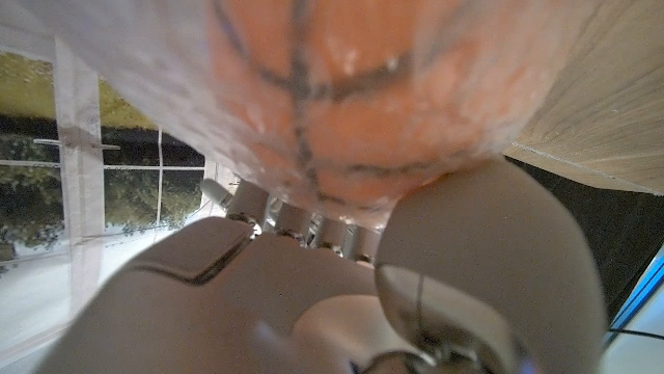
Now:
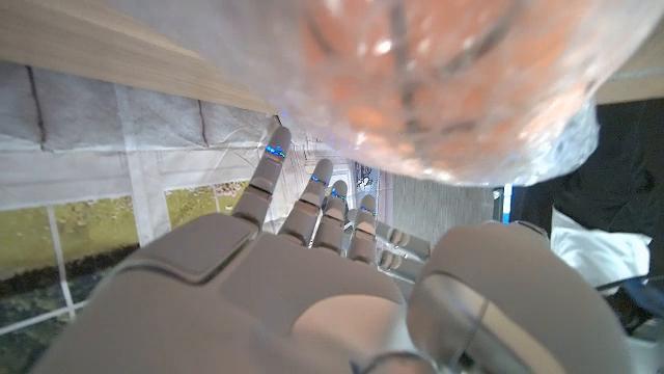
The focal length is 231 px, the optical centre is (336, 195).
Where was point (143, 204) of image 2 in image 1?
[67, 81]
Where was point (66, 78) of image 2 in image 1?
out of view
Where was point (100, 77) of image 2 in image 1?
out of view
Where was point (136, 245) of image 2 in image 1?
[52, 123]
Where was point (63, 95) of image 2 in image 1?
out of view
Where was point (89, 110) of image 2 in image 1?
out of view
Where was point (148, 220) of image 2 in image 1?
[72, 101]
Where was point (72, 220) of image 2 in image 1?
out of view
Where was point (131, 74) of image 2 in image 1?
out of view
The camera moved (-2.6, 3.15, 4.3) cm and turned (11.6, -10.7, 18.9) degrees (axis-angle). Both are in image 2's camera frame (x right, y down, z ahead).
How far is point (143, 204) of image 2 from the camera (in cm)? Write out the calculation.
Match in image 1: (67, 81)
Lens distortion: small, but non-square pixels can throw off triangulation
Depth by eye ≈ 34.6 cm
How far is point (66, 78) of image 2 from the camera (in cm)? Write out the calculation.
Match in image 1: out of view, so can't triangulate
Depth by eye ≈ 29.1 cm
